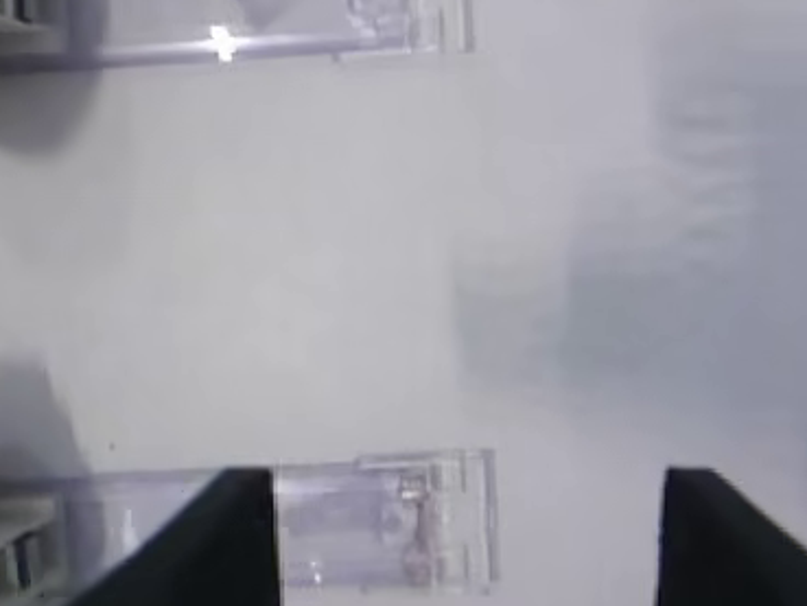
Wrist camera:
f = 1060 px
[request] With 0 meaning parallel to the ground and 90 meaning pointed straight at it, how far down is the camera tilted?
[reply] 82°
